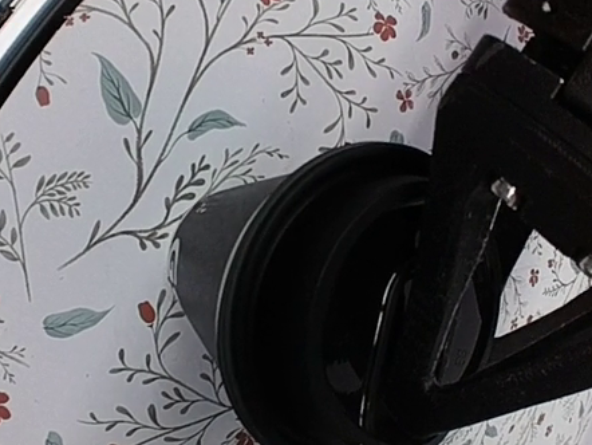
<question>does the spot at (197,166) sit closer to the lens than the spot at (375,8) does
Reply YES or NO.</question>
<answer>YES</answer>
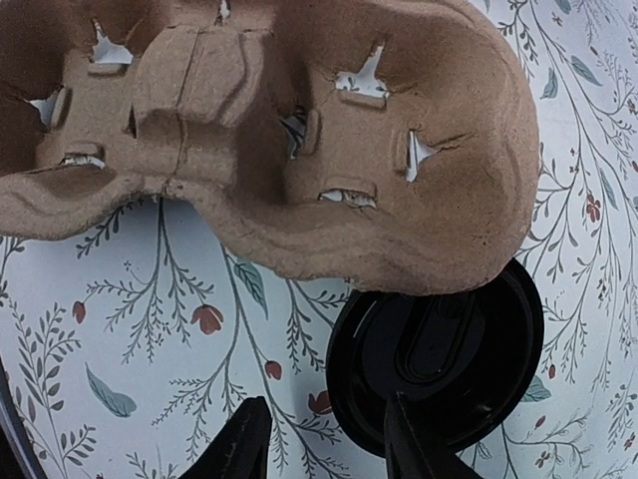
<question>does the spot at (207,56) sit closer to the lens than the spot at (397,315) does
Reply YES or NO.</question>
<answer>YES</answer>
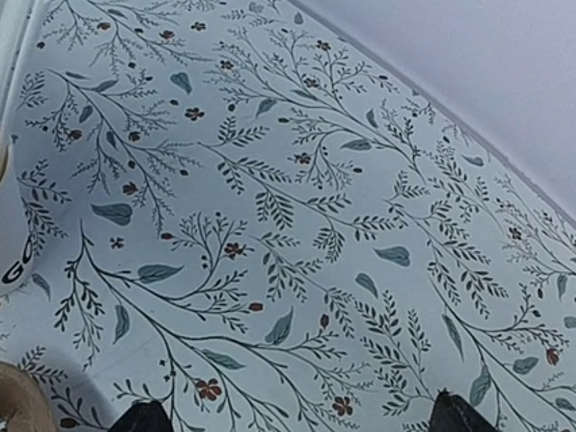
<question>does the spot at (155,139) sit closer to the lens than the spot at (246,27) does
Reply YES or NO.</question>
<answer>YES</answer>
